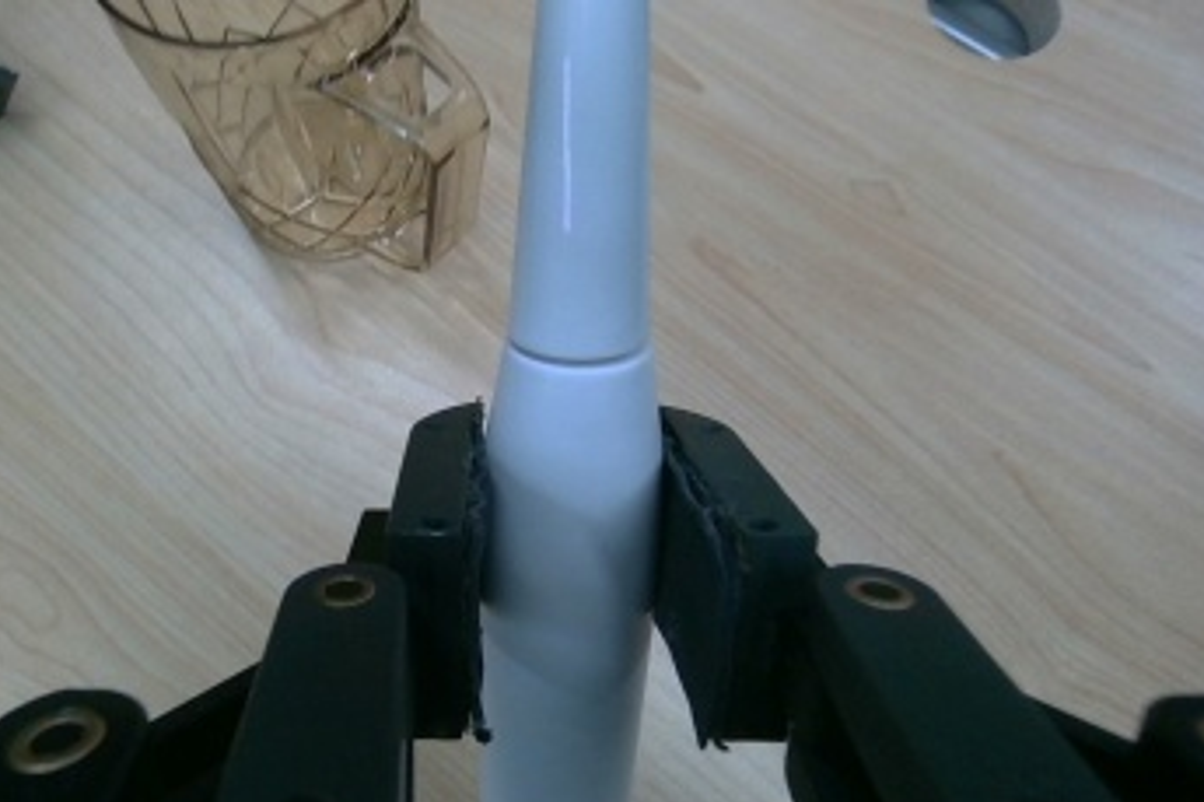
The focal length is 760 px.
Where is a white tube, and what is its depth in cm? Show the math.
Location: (575, 418)
Edges: (492, 418), (656, 421)
Size in pixels = √((656 − 492)² + (421 − 418)²) = 164 px
True size ≈ 1.9 cm
Distance from the camera = focal length × true size ÷ size in pixels = 760 × 1.9 ÷ 164 = 8.8 cm
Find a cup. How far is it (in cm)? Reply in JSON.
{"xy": [323, 99], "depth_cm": 17.7}
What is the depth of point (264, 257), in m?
0.259
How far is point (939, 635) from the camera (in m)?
0.064
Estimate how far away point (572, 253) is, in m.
0.079
